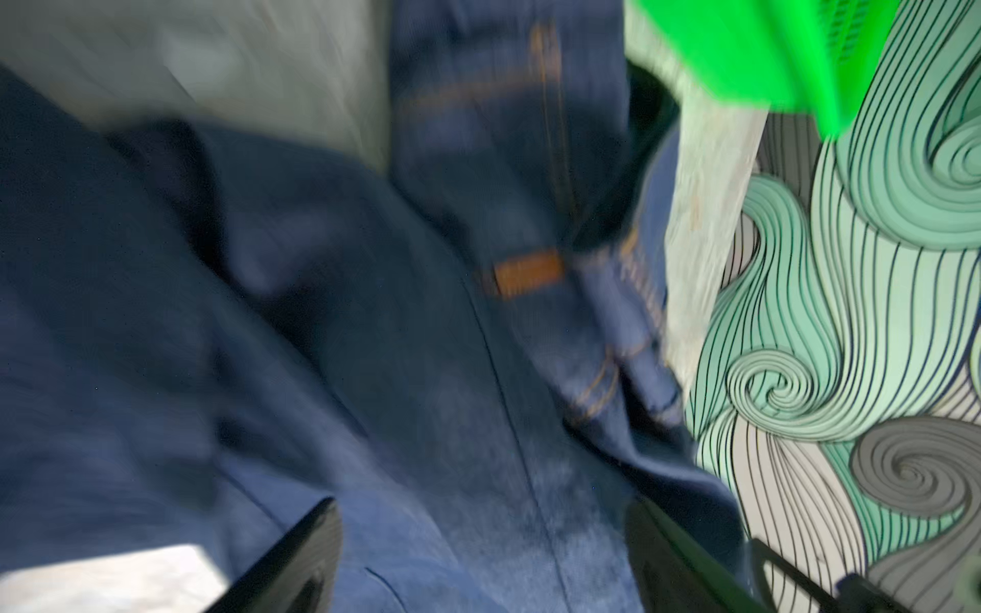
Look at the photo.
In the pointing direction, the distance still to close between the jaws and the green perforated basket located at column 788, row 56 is 179 mm.
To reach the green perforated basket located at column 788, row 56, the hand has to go right.
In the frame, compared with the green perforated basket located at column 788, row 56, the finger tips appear lower.
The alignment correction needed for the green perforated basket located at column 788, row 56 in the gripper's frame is 181 mm to the right and 124 mm up.
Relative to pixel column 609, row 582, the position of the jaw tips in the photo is higher.
